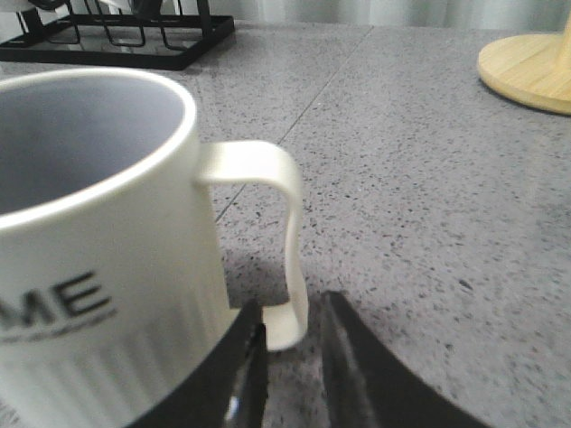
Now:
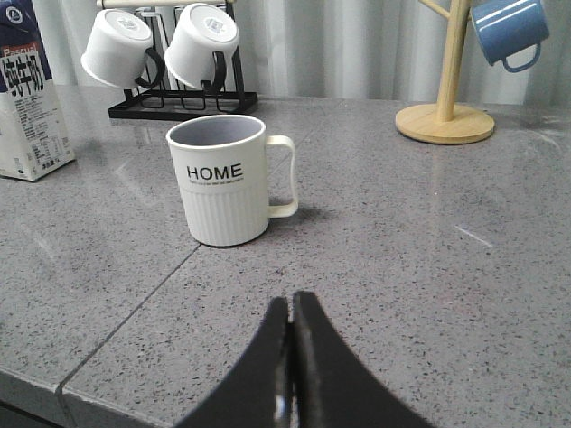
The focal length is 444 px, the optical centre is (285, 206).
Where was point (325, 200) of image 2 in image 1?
[368, 266]
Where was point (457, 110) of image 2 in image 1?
out of view
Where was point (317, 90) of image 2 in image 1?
[328, 12]
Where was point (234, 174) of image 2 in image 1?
[75, 309]
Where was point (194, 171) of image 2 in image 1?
out of view
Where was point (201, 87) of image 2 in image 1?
[127, 4]
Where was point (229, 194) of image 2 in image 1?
[76, 362]
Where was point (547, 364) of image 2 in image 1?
out of view
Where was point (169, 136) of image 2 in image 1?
out of view
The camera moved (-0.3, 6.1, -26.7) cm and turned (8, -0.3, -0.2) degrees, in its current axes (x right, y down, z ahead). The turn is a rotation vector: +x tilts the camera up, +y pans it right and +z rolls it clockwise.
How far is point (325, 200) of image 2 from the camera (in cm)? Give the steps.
Same point in image 1: (368, 266)
Lens distortion: small
Without the rotation = (368, 266) rotated by (-8, 0.3, 0.2) degrees = (373, 331)
Shift in y = 331 - 200 = 131 px
Pixels from centre = 331 - 206 = 125 px
Depth = (focal length * move down - pixels from centre * move ahead) / shift = (444 * 6.1 - 125 * (-26.7)) / 131 = (2708.4 - (-3337.5)) / 131 = 6045.9 / 131 = 46.2 cm
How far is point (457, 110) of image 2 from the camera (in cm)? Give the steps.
Same point in image 1: out of view, so can't triangulate
Depth ~ 63.6 cm
